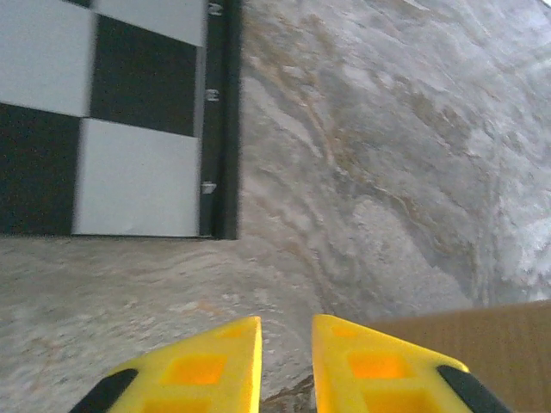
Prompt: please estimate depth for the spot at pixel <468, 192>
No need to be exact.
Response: 0.33m

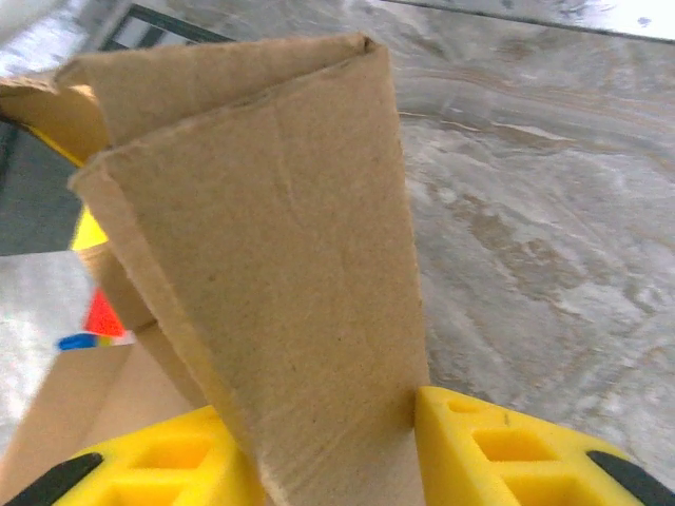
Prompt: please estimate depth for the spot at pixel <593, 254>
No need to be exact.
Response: 0.32m

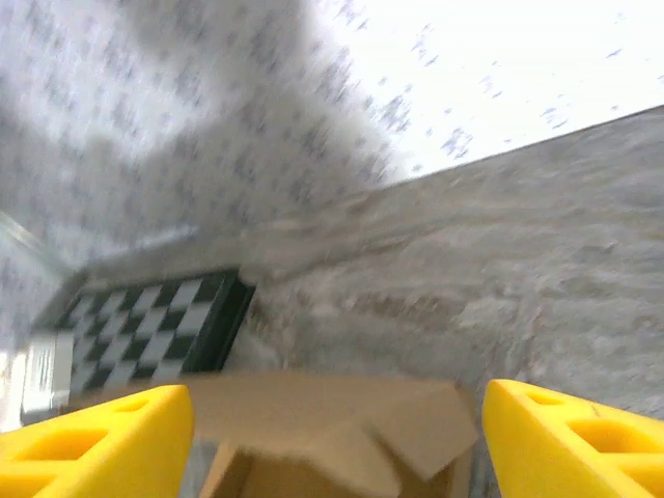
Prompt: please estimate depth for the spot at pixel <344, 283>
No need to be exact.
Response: 0.48m

